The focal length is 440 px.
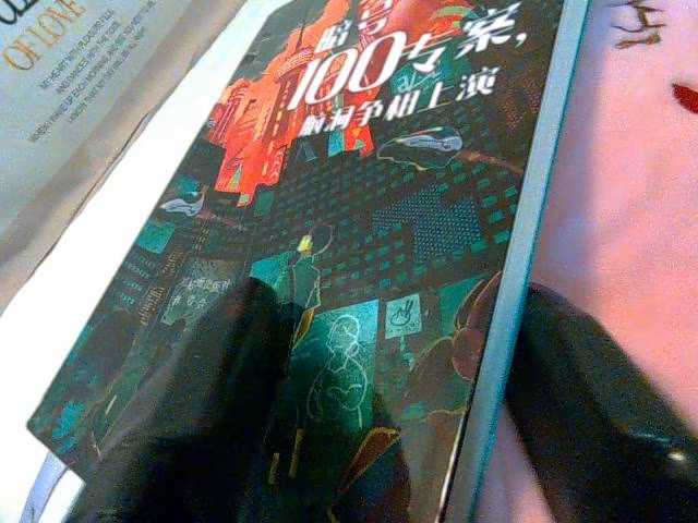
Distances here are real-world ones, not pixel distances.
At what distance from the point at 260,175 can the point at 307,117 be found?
25mm

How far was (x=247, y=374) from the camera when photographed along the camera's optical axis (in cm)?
7.6

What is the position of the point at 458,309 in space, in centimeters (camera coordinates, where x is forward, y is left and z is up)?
(8.0, -2.0, -0.9)

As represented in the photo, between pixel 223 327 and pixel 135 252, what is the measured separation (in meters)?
0.108

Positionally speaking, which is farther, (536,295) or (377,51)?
(377,51)

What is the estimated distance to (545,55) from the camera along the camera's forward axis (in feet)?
0.338

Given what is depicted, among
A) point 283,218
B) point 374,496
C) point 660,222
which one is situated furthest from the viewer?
point 283,218

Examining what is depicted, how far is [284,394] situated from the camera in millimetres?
92

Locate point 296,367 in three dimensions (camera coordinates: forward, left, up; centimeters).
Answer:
(9.4, 1.1, -2.3)

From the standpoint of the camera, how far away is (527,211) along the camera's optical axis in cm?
8.6

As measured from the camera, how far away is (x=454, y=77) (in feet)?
0.371

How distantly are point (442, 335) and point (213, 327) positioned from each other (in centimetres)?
4.1

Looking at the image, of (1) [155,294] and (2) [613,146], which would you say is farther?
(1) [155,294]

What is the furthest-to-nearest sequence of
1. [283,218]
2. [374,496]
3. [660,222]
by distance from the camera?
1. [283,218]
2. [660,222]
3. [374,496]

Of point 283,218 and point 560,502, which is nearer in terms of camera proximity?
point 560,502

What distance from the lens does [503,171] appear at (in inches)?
3.58

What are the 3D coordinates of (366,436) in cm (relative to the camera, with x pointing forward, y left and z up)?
(7.8, -0.3, -3.2)

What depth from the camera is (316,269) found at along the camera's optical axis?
4.28 inches

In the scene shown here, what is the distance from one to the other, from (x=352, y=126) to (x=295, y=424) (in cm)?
8.4

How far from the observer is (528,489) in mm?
77

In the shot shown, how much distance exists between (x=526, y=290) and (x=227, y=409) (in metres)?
0.054

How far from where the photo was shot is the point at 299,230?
12.1cm

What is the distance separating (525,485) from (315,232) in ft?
0.238
